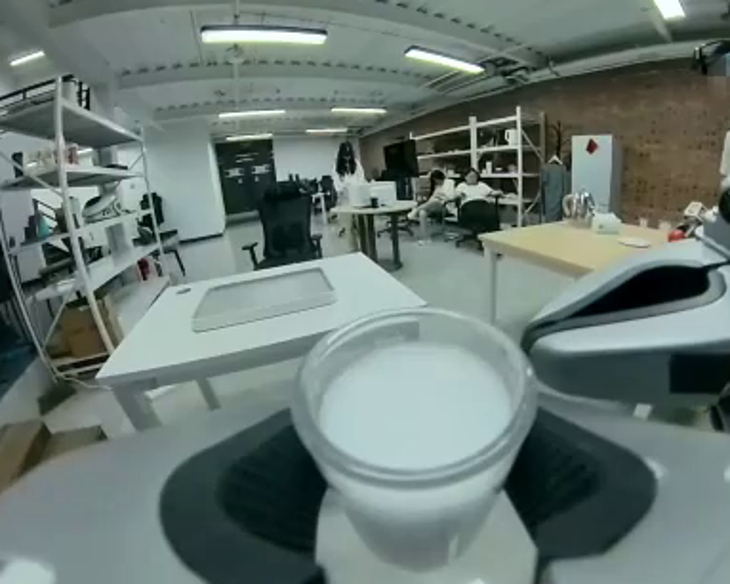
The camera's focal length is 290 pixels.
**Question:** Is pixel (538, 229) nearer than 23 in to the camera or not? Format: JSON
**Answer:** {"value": false}

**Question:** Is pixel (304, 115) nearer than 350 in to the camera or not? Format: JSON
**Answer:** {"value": true}

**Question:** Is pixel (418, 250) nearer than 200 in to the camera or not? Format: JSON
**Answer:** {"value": true}

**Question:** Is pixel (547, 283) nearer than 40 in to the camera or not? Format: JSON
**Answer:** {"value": false}

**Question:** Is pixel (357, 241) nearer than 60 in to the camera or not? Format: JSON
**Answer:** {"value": false}

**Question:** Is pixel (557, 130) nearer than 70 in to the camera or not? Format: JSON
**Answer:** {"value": false}

